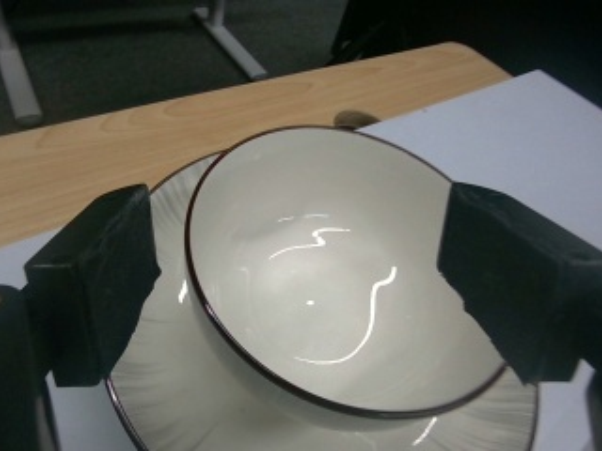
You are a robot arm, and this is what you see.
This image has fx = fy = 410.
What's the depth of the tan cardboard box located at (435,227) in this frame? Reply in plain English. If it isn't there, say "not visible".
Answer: not visible
